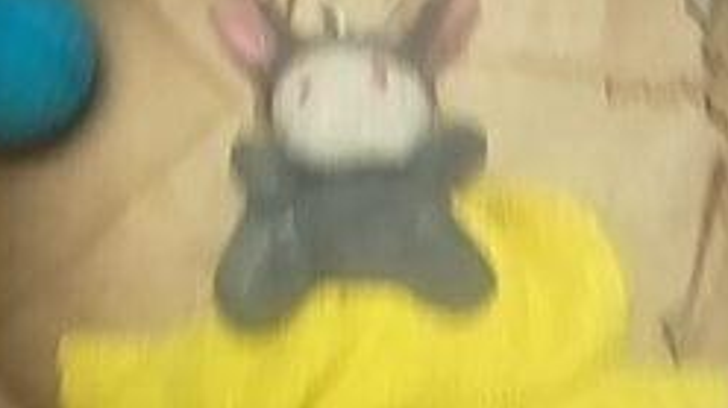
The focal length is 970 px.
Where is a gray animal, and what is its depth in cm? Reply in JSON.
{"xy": [356, 165], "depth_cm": 19.4}
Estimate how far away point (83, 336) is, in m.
0.23
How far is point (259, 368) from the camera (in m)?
0.21
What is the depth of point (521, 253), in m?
0.21
